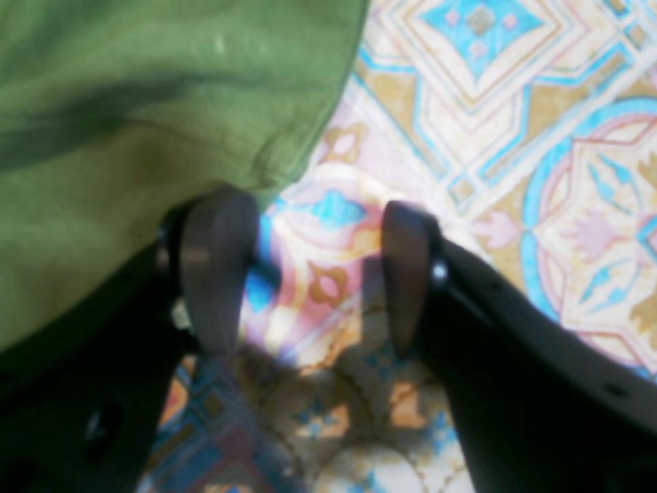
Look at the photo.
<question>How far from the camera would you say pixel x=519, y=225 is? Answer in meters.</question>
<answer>It's roughly 0.12 meters from the lens.</answer>
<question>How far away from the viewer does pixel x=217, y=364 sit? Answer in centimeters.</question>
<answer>11 centimeters or so.</answer>
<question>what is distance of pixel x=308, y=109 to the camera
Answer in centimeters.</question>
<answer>The camera is 12 centimeters from pixel x=308, y=109.</answer>
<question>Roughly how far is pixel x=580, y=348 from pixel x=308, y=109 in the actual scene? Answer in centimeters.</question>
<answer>Roughly 9 centimeters.</answer>
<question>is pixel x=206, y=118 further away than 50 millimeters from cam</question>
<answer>Yes.</answer>
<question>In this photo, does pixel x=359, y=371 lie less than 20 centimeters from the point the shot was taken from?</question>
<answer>Yes.</answer>
